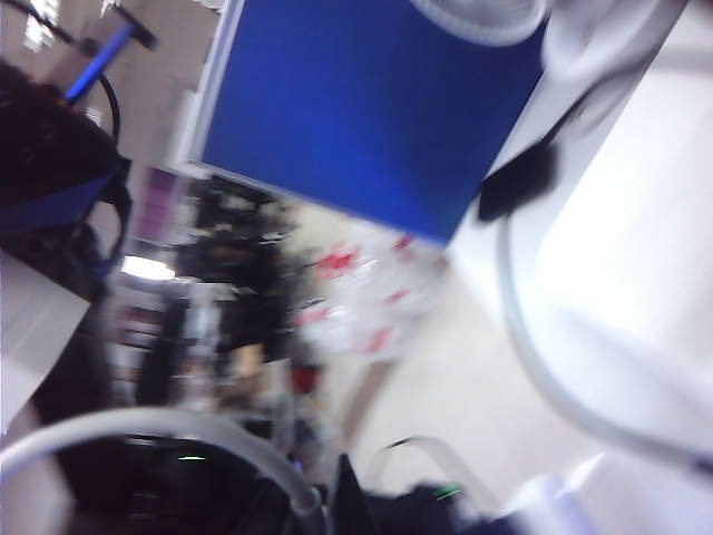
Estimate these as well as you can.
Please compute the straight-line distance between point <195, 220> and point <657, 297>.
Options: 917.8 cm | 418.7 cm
418.7 cm
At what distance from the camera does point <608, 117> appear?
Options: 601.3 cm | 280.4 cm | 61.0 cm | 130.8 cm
61.0 cm
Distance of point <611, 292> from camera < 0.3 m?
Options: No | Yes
No
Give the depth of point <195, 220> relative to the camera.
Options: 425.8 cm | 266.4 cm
425.8 cm
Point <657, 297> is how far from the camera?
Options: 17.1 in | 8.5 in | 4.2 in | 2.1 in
17.1 in
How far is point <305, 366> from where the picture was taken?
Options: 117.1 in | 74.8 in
117.1 in
